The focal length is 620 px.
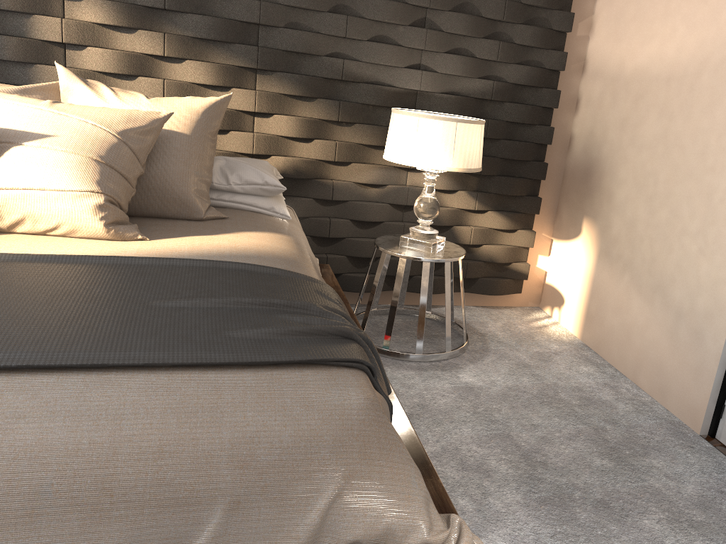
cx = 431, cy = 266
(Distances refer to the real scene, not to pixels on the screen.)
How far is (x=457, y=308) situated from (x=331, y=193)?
1.02 meters

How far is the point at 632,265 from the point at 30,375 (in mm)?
2524

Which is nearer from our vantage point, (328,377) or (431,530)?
(431,530)

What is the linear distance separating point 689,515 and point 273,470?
1.47m

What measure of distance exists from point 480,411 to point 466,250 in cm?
126

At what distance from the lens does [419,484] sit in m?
1.28

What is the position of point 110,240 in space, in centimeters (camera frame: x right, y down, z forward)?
(-101, -8, 197)

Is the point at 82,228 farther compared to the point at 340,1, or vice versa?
the point at 340,1

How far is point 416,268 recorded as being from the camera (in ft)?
11.4

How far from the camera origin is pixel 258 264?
1970 millimetres

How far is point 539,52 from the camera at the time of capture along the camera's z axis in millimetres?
3339

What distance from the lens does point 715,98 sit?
2.53 metres

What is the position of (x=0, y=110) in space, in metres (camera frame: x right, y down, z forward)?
(-1.35, -0.49, 1.95)

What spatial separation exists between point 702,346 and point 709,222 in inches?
20.0

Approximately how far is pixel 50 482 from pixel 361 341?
72 centimetres

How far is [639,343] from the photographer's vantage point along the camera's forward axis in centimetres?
293

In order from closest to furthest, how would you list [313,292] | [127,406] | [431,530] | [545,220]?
[127,406], [431,530], [313,292], [545,220]

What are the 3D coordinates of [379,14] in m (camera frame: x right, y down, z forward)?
(-0.25, -1.21, 3.01)

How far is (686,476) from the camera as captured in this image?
223 centimetres

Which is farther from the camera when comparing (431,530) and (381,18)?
(381,18)

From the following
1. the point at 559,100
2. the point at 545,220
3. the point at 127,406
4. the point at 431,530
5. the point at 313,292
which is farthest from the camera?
the point at 545,220

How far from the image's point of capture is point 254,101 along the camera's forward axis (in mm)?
2950

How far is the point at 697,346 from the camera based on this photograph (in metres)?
2.57
